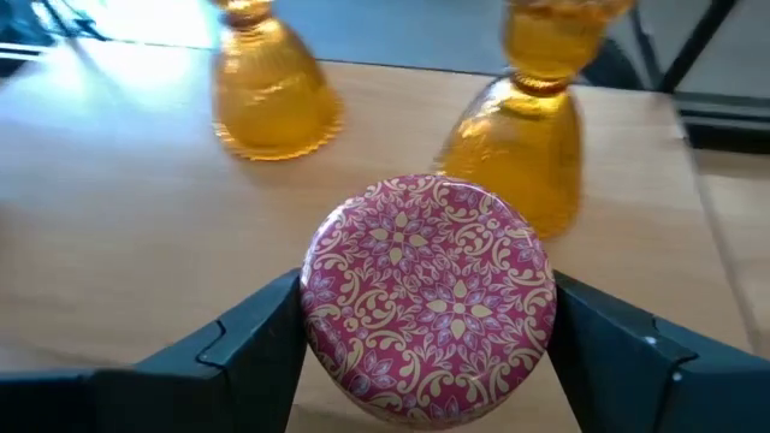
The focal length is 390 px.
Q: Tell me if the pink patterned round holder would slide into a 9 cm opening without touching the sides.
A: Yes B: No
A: A
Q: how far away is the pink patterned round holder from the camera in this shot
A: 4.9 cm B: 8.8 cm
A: B
